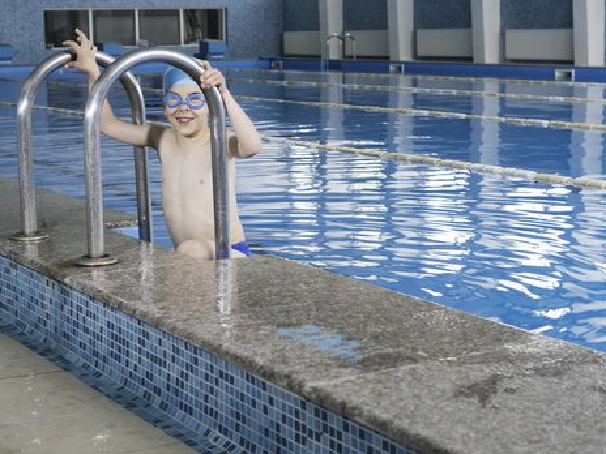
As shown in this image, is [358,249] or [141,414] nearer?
[141,414]

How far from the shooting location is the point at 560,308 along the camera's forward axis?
5.19m

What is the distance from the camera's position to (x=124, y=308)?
10.3 feet

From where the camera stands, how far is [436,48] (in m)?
26.4

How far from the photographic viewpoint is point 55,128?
1354cm

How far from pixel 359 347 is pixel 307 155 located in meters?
8.03

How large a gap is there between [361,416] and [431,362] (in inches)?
14.5

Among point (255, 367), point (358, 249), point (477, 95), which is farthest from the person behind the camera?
point (477, 95)

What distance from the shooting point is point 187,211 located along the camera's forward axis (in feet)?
14.7

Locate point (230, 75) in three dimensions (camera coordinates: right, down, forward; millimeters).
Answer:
(-1614, -3391, 26185)

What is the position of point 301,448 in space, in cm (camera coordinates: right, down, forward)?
(0, 47, 247)

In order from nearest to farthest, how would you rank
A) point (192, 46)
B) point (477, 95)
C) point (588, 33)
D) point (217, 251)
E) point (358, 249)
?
point (217, 251)
point (358, 249)
point (477, 95)
point (588, 33)
point (192, 46)

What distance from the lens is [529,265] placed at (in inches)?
236

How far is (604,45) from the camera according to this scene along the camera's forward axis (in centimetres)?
2167

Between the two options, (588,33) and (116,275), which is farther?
(588,33)

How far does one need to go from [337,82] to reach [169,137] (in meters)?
17.8

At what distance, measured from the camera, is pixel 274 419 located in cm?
256

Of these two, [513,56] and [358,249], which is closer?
[358,249]

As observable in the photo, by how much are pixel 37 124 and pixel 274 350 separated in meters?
11.9

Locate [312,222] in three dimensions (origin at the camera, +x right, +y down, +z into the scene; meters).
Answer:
(0.06, -0.03, 7.33)

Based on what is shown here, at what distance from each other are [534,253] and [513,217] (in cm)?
103

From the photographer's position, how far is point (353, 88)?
20.3 m

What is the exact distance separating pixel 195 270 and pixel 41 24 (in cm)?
2840
